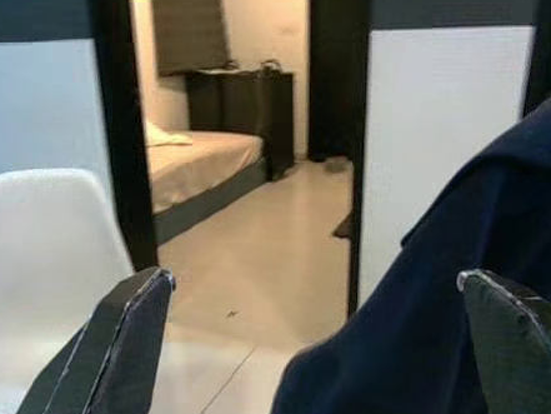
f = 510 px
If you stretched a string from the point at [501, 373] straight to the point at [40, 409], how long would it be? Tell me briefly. About 8 cm apart.
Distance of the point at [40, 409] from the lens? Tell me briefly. 7 cm.
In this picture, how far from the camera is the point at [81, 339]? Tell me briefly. Approximately 8 cm.
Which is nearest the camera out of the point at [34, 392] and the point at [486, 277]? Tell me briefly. The point at [34, 392] is closer.
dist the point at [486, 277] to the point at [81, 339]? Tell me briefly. roughly 8 cm
